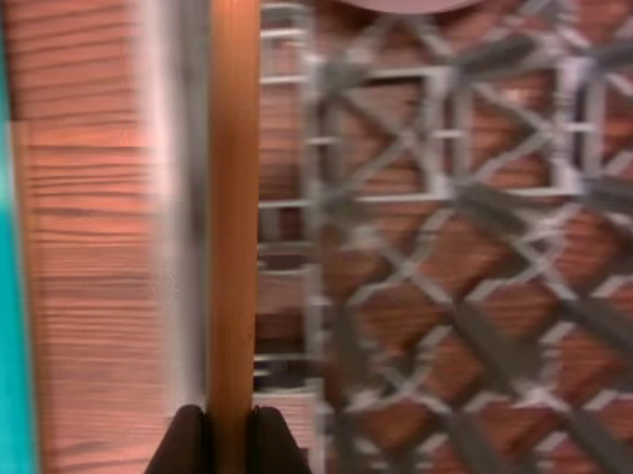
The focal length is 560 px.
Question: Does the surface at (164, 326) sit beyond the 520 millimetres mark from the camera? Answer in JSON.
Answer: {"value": false}

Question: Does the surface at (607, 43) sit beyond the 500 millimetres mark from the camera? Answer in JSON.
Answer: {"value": false}

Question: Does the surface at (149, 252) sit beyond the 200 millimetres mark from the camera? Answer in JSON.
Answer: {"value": true}

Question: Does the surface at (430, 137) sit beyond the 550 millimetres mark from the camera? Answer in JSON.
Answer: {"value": false}

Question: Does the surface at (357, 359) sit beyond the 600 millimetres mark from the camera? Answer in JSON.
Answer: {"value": false}

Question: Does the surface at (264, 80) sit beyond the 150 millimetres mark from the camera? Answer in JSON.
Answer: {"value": true}

